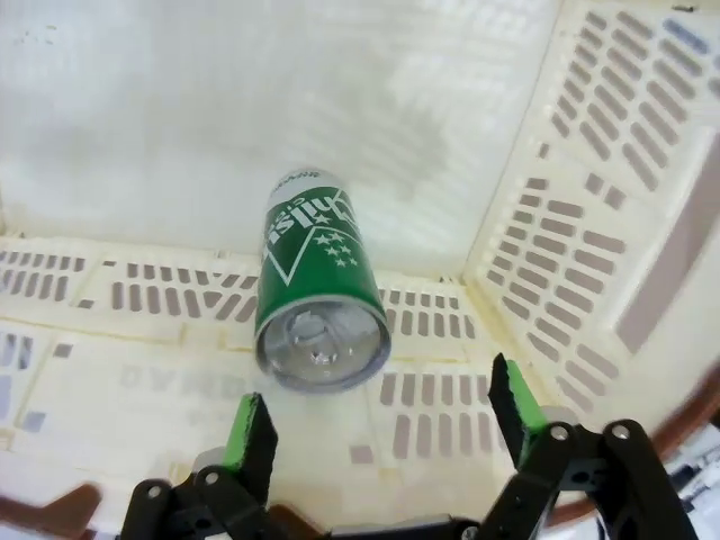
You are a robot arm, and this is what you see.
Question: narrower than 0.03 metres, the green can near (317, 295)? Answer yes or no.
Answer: no

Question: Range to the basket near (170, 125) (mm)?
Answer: Close to 212 millimetres.

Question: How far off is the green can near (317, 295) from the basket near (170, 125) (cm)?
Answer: Roughly 15.3 centimetres in a straight line.

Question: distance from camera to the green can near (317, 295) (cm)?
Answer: 14.5 centimetres from the camera.

